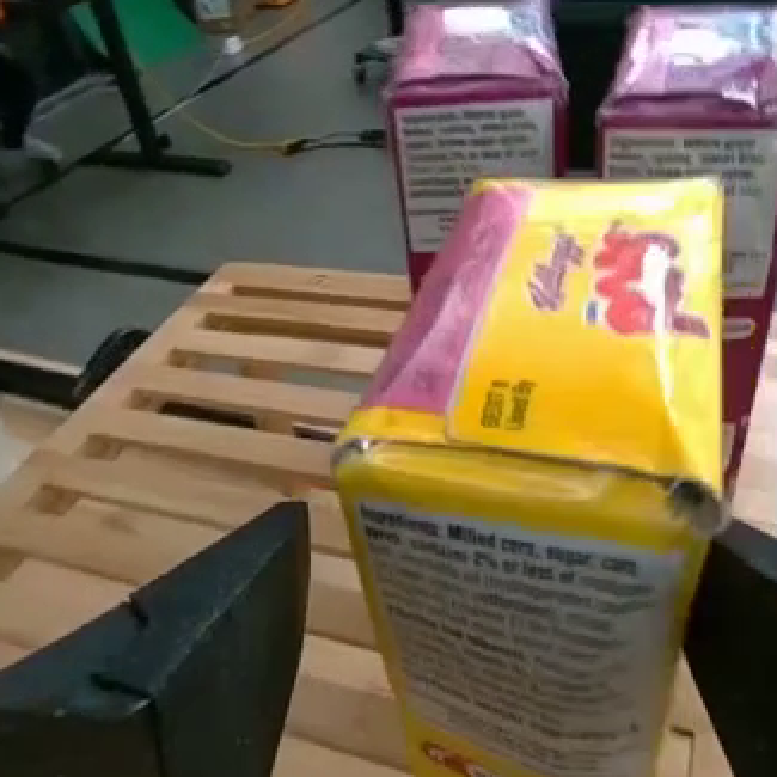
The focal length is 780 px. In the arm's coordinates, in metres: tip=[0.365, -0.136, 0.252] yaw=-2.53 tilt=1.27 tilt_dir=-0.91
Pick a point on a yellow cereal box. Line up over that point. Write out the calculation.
Yellow cereal box: at (563, 469)
Where the gripper would land: (498, 531)
Offset right in the image ≈ 0.009 m
Offset up in the image ≈ -0.015 m, ignoring height (the point only appears above the landing spot because of the viewpoint)
Image right, in the arm's axes = (cos(yaw), sin(yaw)) = (cos(-2.53), sin(-2.53)) = (-0.819, -0.574)
Image up, in the arm's axes = (-sin(yaw), cos(yaw)) = (0.574, -0.819)
Move = offset right · image right + offset up · image up = 0.009 · (-0.819, -0.574) + (-0.015) · (0.574, -0.819) = (-0.016, 0.007) m
Target = tip + move = (0.365, -0.136) + (-0.016, 0.007) = (0.349, -0.129) m
Distance to move = √((-0.016)² + 0.007²) = 0.017 m
Lined up before the move (within 0.02 m)? 0.017 < 0.02, so yes
